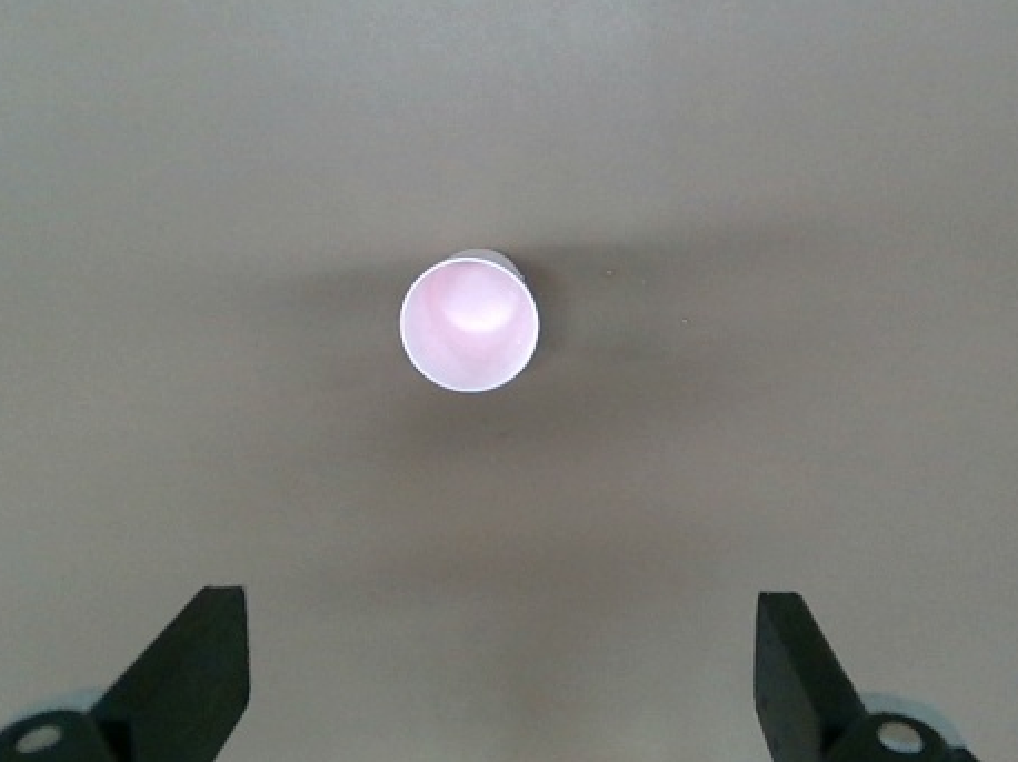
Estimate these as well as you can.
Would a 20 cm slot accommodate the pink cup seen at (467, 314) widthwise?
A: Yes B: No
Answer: A
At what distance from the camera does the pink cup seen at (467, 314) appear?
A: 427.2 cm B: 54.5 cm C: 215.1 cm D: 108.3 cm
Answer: B
